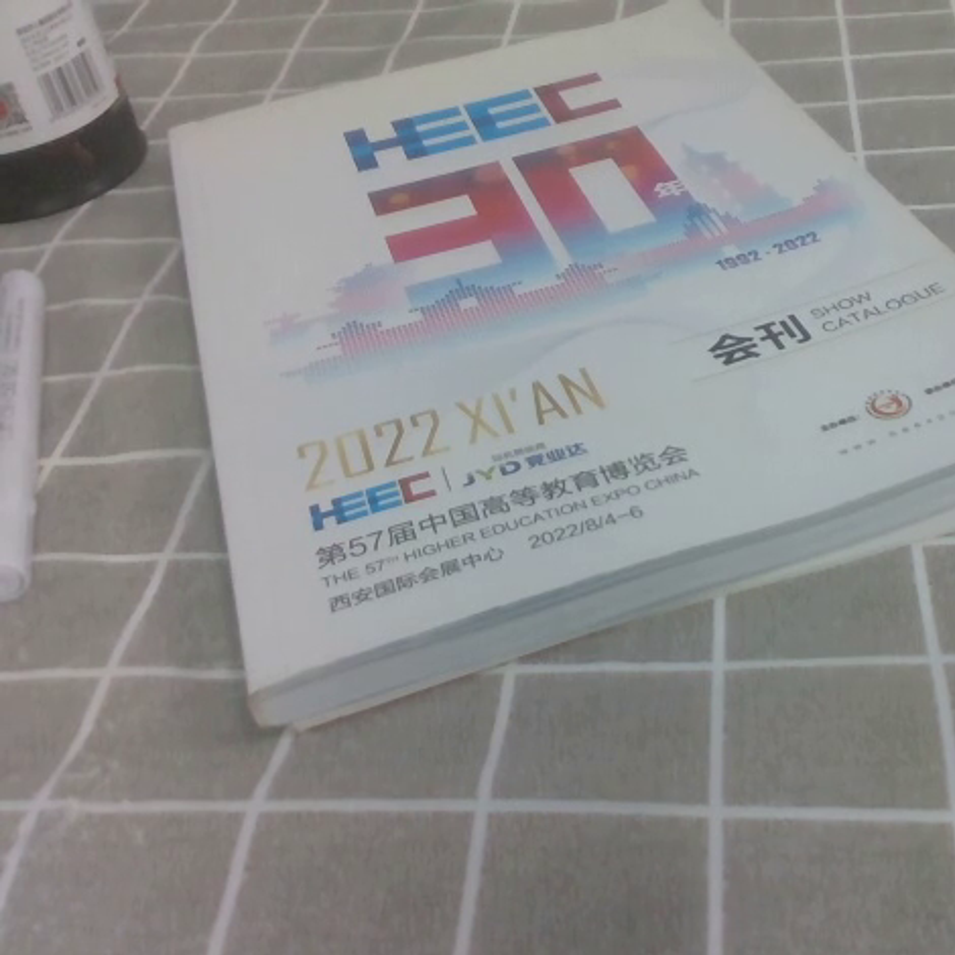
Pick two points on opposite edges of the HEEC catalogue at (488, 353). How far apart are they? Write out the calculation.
True size ~ 21.4 cm
Edges: (212, 437), (920, 224)
Size in pixels = sqrt((920 - 212)**2 + (437 - 224)**2) = 739 px
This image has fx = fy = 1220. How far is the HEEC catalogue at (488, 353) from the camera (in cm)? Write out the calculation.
Depth = focal length * true size / size in pixels = 1220 * 21.4 / 739 = 35.3 cm
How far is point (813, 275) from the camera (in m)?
0.36
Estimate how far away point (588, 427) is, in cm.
31.9
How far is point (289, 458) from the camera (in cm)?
32.2
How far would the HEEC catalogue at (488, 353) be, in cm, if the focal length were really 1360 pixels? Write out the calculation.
Depth = focal length * true size / size in pixels = 1360 * 21.4 / 739 = 39.4 cm
